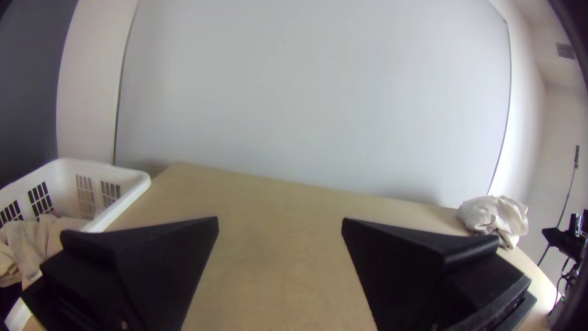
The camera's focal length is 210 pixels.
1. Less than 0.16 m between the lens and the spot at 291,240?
nope
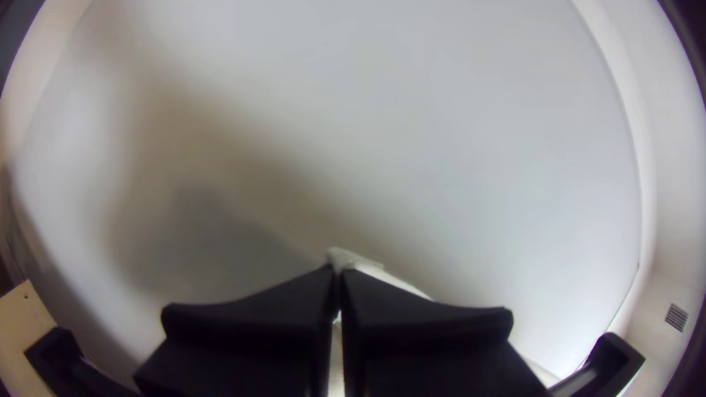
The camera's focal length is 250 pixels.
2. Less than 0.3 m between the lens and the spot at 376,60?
yep
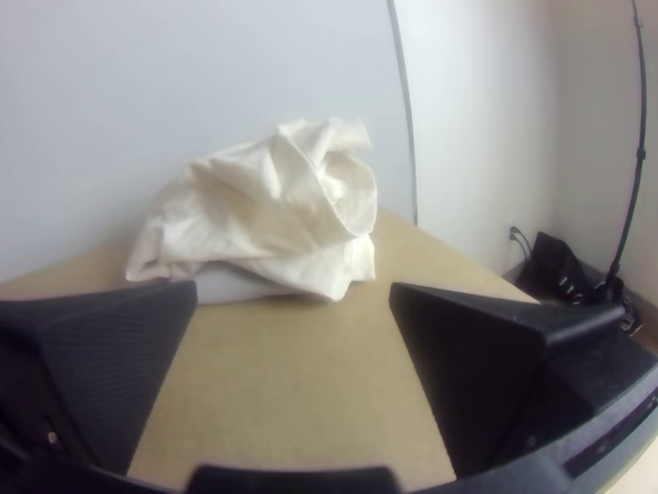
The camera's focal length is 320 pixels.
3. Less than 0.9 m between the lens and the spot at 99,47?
yep
